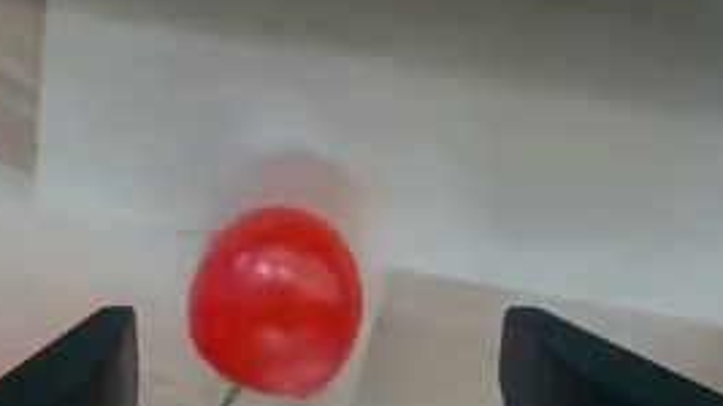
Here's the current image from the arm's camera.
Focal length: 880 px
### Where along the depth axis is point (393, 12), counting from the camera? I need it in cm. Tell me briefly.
Point (393, 12) has a depth from the camera of 12.0 cm.

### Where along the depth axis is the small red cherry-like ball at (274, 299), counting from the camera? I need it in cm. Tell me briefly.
The small red cherry-like ball at (274, 299) has a depth from the camera of 11.7 cm.

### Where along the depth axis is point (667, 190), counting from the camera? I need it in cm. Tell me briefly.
Point (667, 190) has a depth from the camera of 13.1 cm.

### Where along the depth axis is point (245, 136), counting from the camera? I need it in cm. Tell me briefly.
Point (245, 136) has a depth from the camera of 12.8 cm.

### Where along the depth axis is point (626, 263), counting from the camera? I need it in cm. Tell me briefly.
Point (626, 263) has a depth from the camera of 13.6 cm.

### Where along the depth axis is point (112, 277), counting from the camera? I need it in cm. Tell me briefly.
Point (112, 277) has a depth from the camera of 13.7 cm.

